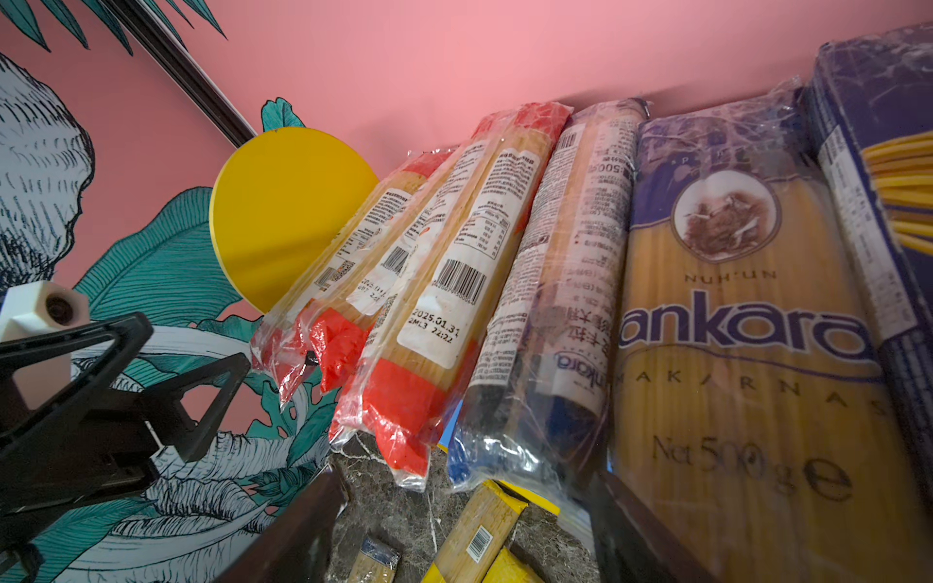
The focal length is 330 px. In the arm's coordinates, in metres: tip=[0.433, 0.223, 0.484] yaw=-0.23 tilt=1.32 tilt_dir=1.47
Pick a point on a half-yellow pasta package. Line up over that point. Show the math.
Half-yellow pasta package: pixel (759, 454)
Spot straight below the gripper: (498, 515)
Gap right in the picture ≈ 0.079 m
Gap up in the picture ≈ 0.005 m
Picture right, in the arm's axes = (cos(yaw), sin(yaw)) = (cos(-0.23), sin(-0.23)) = (0.974, -0.228)
Picture up, in the arm's axes = (-sin(yaw), cos(yaw)) = (0.228, 0.974)
Move = gap right · picture right + gap up · picture up = 0.079 · (0.974, -0.228) + 0.005 · (0.228, 0.974) = (0.078, -0.013) m
New position = tip + move = (0.433, 0.223) + (0.078, -0.013) = (0.511, 0.210) m
Distance to move = √(0.078² + (-0.013)²) = 0.079 m
Lined up before the move (within 0.02 m)? 0.079 ≥ 0.02, so no
